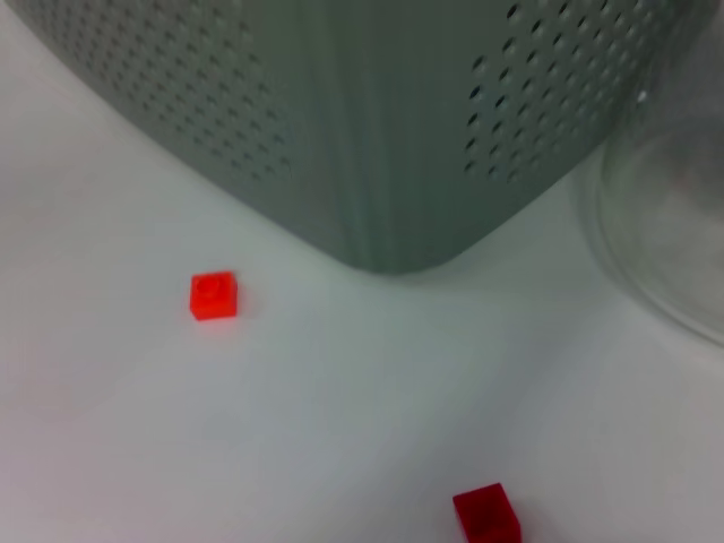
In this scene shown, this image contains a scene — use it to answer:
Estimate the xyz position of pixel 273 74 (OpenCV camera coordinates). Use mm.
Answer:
(-26, -54, 186)

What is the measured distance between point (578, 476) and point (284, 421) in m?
0.099

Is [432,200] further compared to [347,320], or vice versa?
[347,320]

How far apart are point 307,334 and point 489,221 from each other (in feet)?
0.268

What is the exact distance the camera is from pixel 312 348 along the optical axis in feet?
0.839

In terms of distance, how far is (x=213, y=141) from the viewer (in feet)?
0.847

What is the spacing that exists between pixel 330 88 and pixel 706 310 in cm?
15.5

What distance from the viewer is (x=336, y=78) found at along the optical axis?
0.176 meters

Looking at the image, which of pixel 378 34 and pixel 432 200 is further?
pixel 432 200

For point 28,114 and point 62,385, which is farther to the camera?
point 28,114

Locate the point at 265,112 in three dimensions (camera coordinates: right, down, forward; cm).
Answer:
(-3.1, -4.9, 20.7)

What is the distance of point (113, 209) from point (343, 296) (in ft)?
0.382

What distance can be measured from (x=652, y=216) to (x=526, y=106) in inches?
3.26

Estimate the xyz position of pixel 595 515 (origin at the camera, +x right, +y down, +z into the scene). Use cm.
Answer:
(7.0, 7.4, 21.2)

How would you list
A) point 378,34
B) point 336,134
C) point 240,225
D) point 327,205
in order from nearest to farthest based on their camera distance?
point 378,34
point 336,134
point 327,205
point 240,225

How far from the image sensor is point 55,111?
34.8cm

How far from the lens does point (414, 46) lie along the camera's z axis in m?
0.166

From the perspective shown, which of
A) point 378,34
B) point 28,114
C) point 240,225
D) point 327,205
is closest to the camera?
point 378,34

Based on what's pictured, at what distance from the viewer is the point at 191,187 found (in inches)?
12.13

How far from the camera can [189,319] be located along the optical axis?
269 millimetres

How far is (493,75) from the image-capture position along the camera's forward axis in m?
0.190

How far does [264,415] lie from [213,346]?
0.036m

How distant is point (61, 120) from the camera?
1.127 ft
